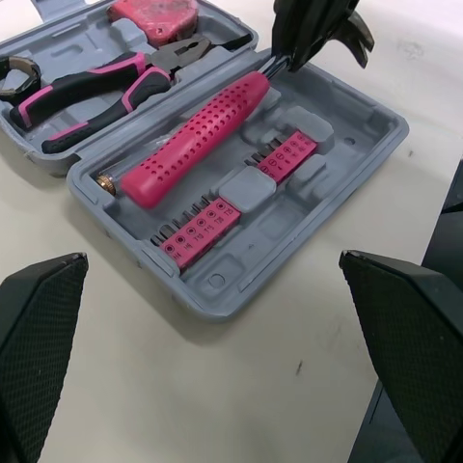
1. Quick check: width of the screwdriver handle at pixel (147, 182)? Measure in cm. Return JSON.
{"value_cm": 2.1}
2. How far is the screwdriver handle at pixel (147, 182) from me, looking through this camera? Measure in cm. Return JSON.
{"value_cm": 19.1}
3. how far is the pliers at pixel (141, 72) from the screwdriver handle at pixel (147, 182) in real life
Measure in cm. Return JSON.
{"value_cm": 12.0}
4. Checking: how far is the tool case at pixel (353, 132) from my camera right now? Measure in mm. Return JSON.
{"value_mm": 254}
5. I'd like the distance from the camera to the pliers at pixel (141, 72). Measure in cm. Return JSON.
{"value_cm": 27.0}
